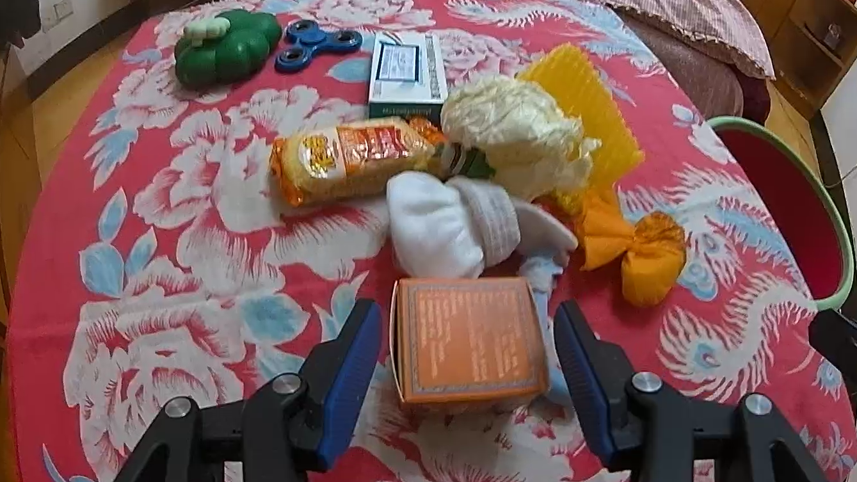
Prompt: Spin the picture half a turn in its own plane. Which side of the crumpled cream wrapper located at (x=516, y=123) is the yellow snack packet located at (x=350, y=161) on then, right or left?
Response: Right

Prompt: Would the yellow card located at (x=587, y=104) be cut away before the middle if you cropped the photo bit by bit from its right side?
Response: Yes

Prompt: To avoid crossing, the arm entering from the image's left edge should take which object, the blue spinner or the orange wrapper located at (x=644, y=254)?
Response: The blue spinner

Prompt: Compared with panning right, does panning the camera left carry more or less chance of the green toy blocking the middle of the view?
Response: More

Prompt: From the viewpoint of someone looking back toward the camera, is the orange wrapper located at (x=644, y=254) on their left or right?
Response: Left

